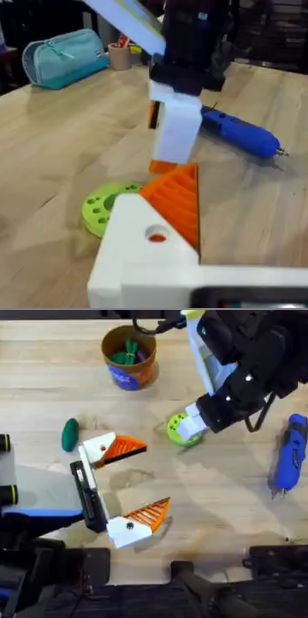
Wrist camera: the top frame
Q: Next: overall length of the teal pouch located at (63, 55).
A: approx. 8.1 inches
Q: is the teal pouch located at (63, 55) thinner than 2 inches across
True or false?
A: false
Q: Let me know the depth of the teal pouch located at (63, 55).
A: approx. 28.2 inches
